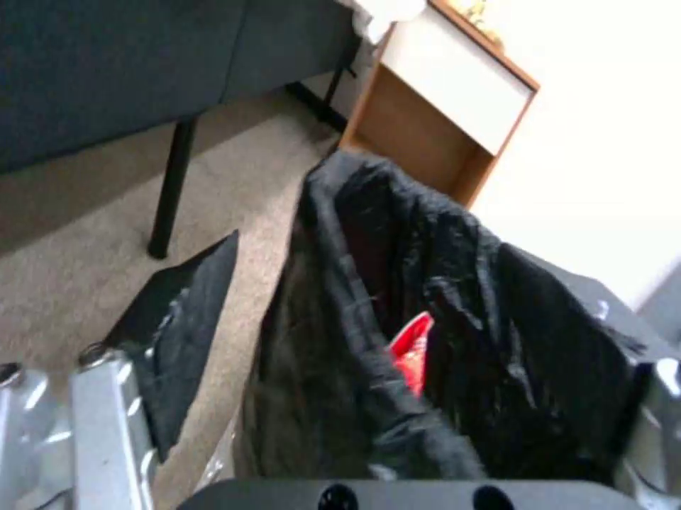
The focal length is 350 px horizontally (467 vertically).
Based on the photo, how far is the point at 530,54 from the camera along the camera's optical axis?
1.19 metres

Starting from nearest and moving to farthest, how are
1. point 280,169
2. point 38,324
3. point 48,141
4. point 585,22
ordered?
point 48,141 → point 38,324 → point 280,169 → point 585,22

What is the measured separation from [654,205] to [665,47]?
15.54 inches

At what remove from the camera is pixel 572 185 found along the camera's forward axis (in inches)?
49.73

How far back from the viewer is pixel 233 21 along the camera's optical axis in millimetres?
341

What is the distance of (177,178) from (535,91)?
0.85 m

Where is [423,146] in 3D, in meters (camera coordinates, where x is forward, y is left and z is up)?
(1.249, -0.301, 0.284)

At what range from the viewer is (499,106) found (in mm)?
892

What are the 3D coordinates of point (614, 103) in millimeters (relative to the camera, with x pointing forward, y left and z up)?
(1174, -940, 377)

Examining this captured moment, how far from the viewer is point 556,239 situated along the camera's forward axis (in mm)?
1323

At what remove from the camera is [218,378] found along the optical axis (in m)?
0.41

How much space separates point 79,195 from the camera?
46.8 centimetres

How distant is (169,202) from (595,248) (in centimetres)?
146.9

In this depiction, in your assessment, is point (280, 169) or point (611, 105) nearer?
point (280, 169)

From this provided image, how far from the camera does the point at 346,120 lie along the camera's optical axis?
1355mm

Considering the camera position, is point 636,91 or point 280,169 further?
point 636,91

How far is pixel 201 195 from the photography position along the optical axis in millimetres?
616

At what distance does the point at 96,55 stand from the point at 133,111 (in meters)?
0.06

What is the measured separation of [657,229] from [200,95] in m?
1.57

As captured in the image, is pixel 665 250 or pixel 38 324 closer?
pixel 38 324

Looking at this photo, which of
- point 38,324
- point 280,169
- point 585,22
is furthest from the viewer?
point 585,22

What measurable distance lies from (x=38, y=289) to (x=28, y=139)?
0.780 feet

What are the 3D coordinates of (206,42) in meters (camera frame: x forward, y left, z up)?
(0.311, 0.121, 0.141)
